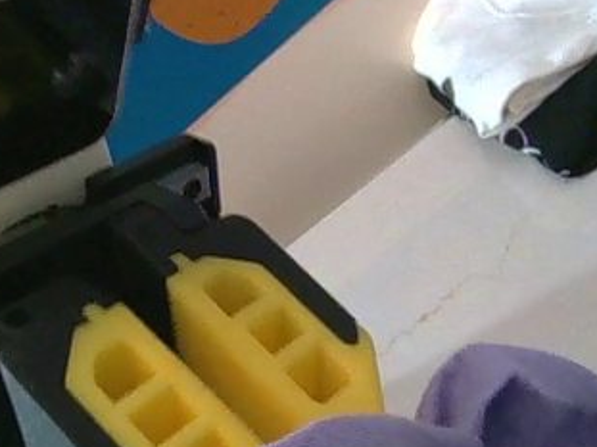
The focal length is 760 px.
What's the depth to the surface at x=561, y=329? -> It's 0.462 m away.
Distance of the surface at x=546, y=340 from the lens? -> I'd say 0.463 m.
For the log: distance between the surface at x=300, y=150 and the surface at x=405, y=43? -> Roughly 0.140 m.
